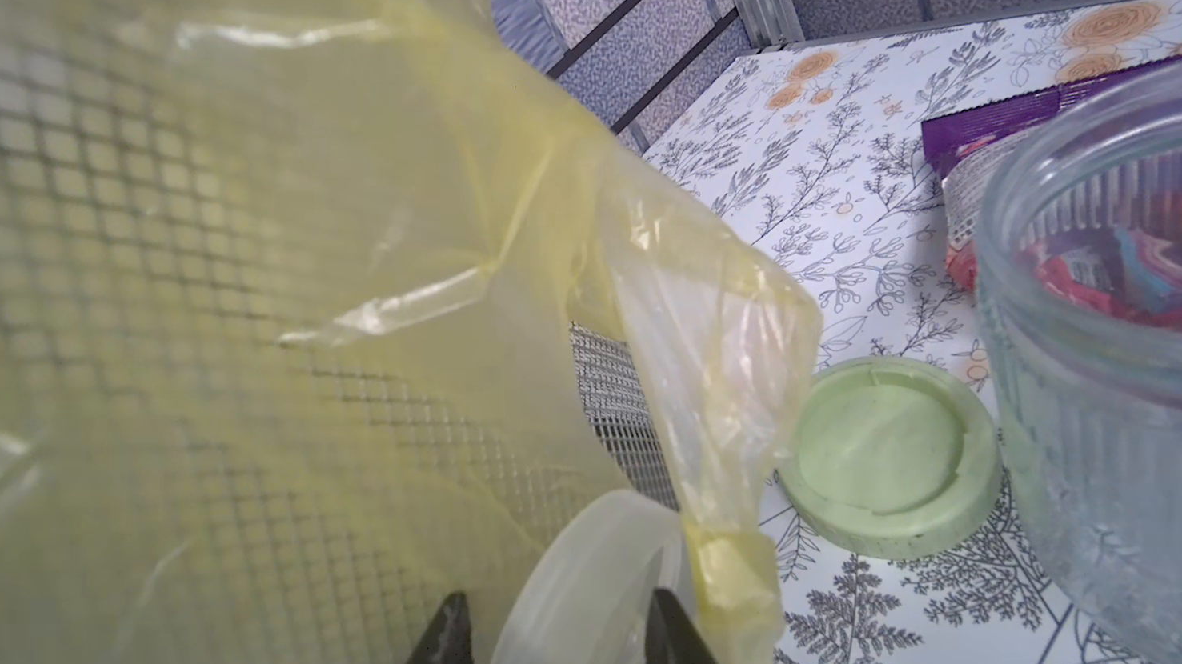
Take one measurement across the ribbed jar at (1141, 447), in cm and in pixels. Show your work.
Real span ≈ 14.6 cm
Endpoints: (1141, 76), (1141, 656)
Apparent span = 656 - 76 = 580 px
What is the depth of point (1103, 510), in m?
0.117
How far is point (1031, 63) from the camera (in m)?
0.330
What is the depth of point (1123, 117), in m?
0.114
